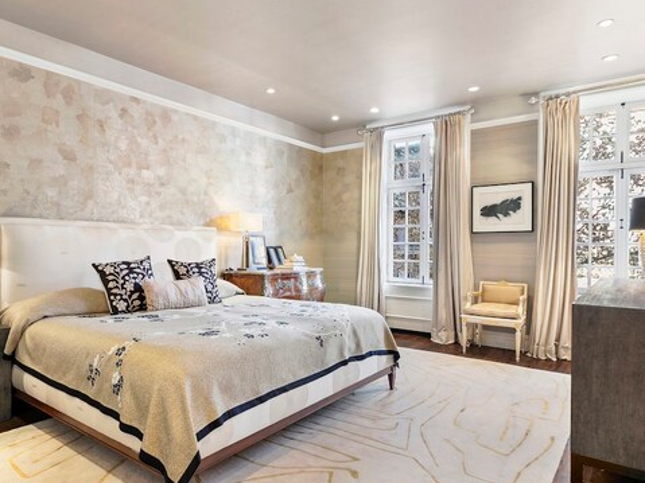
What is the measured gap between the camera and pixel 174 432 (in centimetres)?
180

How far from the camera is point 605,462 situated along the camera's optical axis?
209 cm

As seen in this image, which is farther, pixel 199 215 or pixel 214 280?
pixel 199 215

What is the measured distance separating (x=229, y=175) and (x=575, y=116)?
3.85m

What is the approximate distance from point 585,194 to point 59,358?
5.33 meters

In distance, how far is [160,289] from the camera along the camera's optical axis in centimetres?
335

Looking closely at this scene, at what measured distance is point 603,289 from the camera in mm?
2825

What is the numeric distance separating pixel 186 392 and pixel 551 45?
13.1 feet

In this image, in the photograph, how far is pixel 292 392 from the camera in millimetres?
2486

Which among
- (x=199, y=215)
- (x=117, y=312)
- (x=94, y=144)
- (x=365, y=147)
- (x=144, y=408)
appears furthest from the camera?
(x=365, y=147)

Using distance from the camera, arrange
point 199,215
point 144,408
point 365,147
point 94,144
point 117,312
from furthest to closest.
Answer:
point 365,147
point 199,215
point 94,144
point 117,312
point 144,408

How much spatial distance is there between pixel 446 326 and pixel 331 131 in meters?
3.31

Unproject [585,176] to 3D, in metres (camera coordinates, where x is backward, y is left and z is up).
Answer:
(-5.00, -2.95, 0.72)

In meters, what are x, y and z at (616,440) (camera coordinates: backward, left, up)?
(-2.07, -1.38, -0.94)

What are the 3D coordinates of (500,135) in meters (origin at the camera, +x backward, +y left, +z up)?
(-5.29, -2.12, 1.27)

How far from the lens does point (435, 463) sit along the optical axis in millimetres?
2347

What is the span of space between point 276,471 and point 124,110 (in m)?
3.49

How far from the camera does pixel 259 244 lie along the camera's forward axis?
5393 mm

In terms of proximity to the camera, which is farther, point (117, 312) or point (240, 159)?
point (240, 159)

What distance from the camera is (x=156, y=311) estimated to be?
3.23 m

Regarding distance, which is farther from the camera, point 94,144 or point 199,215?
point 199,215

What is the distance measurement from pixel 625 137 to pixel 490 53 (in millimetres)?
2012

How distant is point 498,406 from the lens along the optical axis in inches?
127
